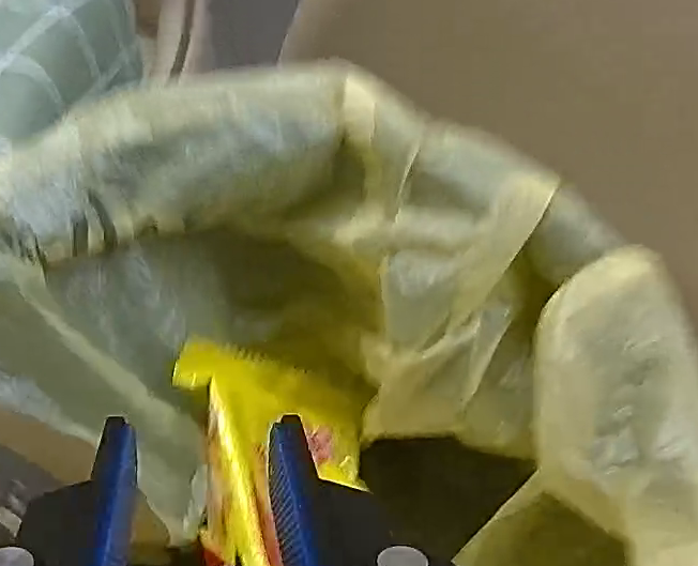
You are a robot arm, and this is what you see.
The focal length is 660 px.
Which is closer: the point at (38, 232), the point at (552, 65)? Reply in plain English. The point at (38, 232) is the nearer one.
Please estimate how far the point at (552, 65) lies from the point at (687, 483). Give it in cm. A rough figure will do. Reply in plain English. The distance is about 12 centimetres.
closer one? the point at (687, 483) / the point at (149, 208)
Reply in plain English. Closer: the point at (687, 483)
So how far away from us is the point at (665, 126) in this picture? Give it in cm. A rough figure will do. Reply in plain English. Close to 16 centimetres.
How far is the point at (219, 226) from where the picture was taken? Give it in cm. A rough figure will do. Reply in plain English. 18 centimetres.
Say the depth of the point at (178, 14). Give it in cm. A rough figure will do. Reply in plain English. I'd say 69 centimetres.
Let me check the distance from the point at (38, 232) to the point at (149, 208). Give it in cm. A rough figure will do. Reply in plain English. My estimate is 3 centimetres.
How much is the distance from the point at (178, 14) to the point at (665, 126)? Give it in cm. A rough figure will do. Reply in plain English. Roughly 66 centimetres.
